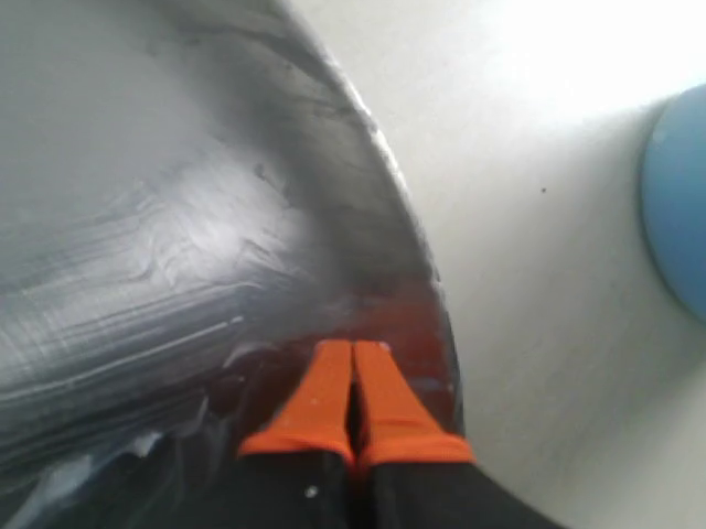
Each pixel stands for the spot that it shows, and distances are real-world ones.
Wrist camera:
**Question:** Please estimate how far the spot at pixel (335, 259) lies from the spot at pixel (702, 195).
**Answer:** About 4.4 inches.

**Question:** Which object has the greater depth, the spot at pixel (702, 195) or the spot at pixel (56, 344)?
**Answer:** The spot at pixel (702, 195).

**Question:** nearer the camera? the spot at pixel (469, 255) or the spot at pixel (351, 196)
**Answer:** The spot at pixel (351, 196).

**Question:** Roughly how far is the spot at pixel (551, 274) from the spot at pixel (351, 196) in the actual scene?
**Answer:** About 2.8 inches.

**Question:** The spot at pixel (551, 274) is less than 3.6 inches from camera, true? True or false?
**Answer:** False.

